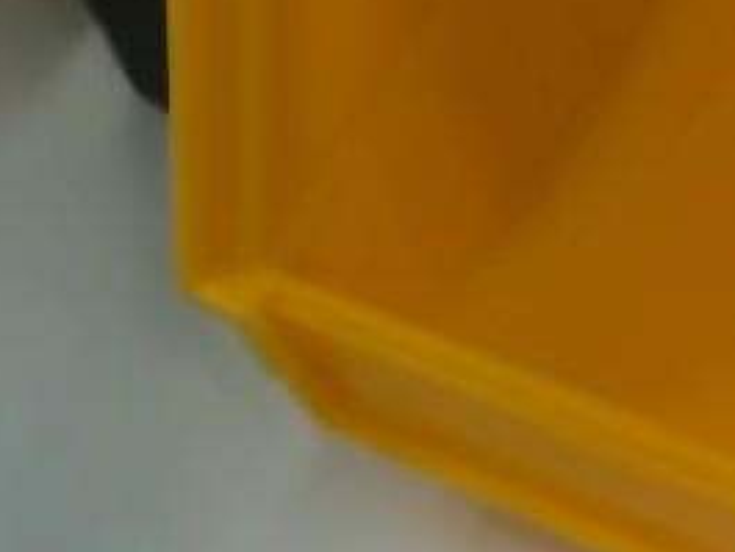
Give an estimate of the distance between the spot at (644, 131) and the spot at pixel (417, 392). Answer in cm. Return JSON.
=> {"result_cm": 9.6}
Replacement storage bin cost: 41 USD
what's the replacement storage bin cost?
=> The replacement storage bin costs 41 USD.
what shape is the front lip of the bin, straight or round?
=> The front lip is a straight edge running diagonally.
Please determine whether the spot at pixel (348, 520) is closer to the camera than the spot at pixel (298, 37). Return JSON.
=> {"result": false}
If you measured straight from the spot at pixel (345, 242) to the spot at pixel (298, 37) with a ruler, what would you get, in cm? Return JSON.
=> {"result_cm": 4.2}
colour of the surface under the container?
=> pale grey
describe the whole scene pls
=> A yellow-orange plastic bin fills most of the view, seen close up and a bit blurry. It sits over a plain pale grey surface, and part of a dark object shows at the top left. The visible part of the bin's inside looks empty.
